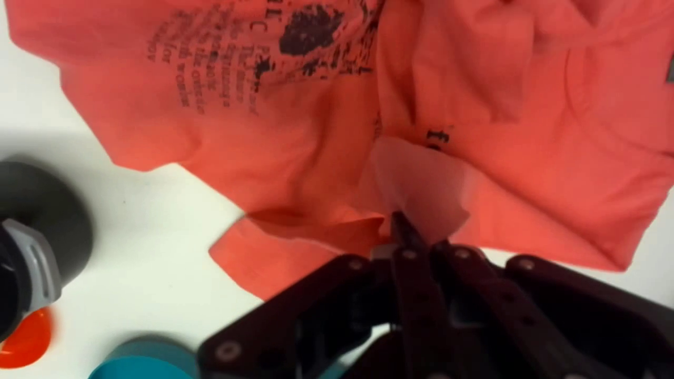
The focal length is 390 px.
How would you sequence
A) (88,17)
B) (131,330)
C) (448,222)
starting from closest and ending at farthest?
1. (448,222)
2. (88,17)
3. (131,330)

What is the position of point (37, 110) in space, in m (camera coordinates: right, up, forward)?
(-0.226, 0.061, 0.291)

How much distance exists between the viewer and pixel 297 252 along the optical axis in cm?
32.2

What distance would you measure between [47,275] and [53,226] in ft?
0.141

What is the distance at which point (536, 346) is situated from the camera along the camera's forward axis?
79 mm

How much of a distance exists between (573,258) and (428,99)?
19.5 centimetres

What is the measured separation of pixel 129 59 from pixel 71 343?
29.9 centimetres

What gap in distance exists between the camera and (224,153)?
0.960 ft

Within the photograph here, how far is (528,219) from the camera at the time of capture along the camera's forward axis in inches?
12.48

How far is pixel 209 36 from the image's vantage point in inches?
9.03

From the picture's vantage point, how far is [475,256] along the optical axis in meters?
0.127

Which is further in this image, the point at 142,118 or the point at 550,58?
the point at 550,58

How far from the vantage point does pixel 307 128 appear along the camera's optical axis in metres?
0.273

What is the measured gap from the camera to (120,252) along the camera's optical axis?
336 millimetres

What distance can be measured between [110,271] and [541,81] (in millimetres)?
388

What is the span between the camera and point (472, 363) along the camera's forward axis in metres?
0.083

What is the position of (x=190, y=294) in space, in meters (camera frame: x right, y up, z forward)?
(-0.135, -0.095, 0.352)

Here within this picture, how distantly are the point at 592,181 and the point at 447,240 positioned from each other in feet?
0.794

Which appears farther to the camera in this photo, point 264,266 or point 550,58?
point 264,266

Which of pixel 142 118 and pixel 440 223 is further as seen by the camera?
pixel 142 118

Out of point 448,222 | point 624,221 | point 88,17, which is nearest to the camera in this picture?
point 448,222

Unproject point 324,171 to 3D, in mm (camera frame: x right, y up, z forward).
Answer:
(-11, 15, 304)

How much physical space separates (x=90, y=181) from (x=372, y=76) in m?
0.239
